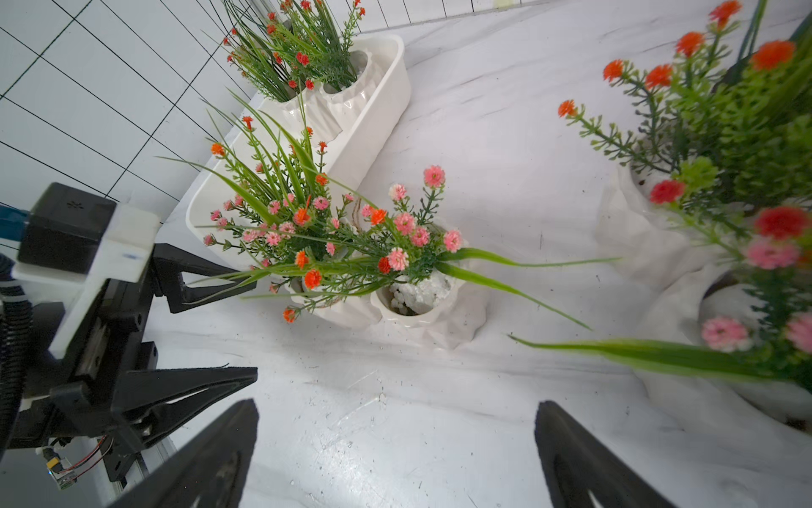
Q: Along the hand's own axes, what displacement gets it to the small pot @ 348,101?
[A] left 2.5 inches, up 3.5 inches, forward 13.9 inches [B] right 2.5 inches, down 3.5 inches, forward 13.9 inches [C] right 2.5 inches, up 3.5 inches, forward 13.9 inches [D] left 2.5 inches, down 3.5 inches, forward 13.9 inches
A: [A] left 2.5 inches, up 3.5 inches, forward 13.9 inches
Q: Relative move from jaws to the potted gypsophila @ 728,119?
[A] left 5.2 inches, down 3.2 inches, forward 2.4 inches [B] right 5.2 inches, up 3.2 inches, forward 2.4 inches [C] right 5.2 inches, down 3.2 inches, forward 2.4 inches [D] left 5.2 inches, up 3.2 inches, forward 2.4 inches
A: [B] right 5.2 inches, up 3.2 inches, forward 2.4 inches
